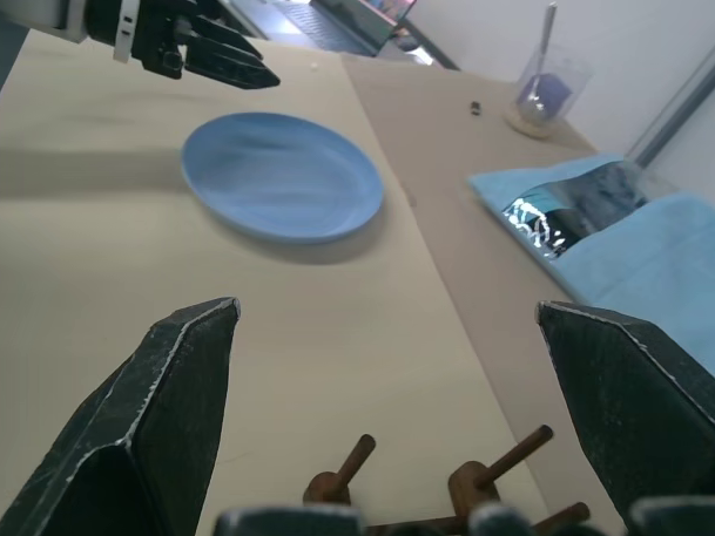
[request] Need to know the nearer one: the spot at (555,154) or the spot at (487,196). Use a full sentence.
[reply] Out of the spot at (555,154) and the spot at (487,196), closest to the camera is the spot at (487,196).
[request] How far away from the viewer does the spot at (211,339) sit? Use a full sentence.
[reply] Along the camera's viewing axis, the spot at (211,339) is 83 millimetres out.
[request] From the camera's viewpoint, is the spot at (188,318) closer in than the spot at (277,6)? Answer yes or no.
[reply] Yes
